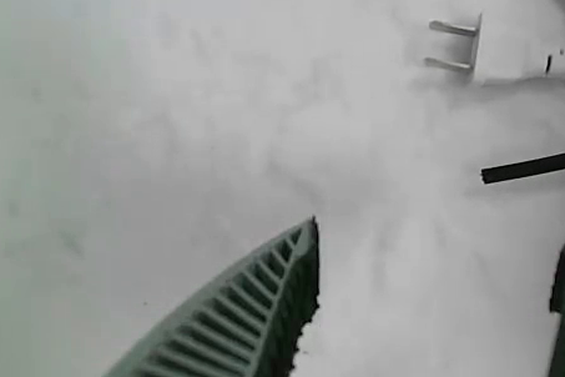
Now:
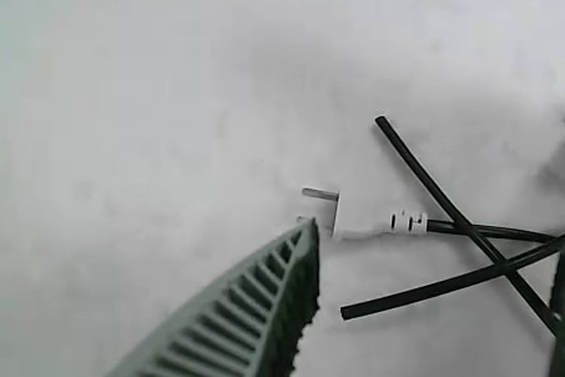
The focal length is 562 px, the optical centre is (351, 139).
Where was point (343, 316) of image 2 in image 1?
[484, 179]
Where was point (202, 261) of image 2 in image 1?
[312, 110]
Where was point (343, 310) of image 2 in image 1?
[484, 172]
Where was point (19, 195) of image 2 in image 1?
[92, 30]
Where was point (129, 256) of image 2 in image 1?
[226, 103]
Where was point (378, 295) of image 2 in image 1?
[526, 156]
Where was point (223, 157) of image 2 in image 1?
out of view
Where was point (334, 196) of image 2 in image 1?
[472, 31]
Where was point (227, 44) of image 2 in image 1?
out of view
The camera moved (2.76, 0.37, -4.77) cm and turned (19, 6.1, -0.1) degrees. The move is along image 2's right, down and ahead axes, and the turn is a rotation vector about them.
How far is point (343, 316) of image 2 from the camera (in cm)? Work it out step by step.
Same point in image 1: (484, 179)
Lens distortion: small
Without the rotation = (484, 179) rotated by (-19, -6.1, 0.1) degrees = (430, 376)
Disparity in x = 430 - 343 = 87 px
Pixels from centre = 430 - 351 = 79 px
Depth = (focal length * move right - pixels from centre * move ahead) / disparity = (562 * 2.76 - 79 * (-4.77)) / 87 = (1551.12 - (-376.83)) / 87 = 1927.95 / 87 = 22.2 cm
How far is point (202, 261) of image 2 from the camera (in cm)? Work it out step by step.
Same point in image 1: (312, 110)
Lens distortion: small
Without the rotation = (312, 110) rotated by (-19, -6.1, 0.1) degrees = (248, 302)
Disparity in x = 248 - 202 = 46 px
Pixels from centre = 248 - 351 = -103 px
Depth = (focal length * move right - pixels from centre * move ahead) / disparity = (562 * 2.76 - (-103) * (-4.77)) / 46 = (1551.12 - 491.31) / 46 = 1059.81 / 46 = 23.0 cm
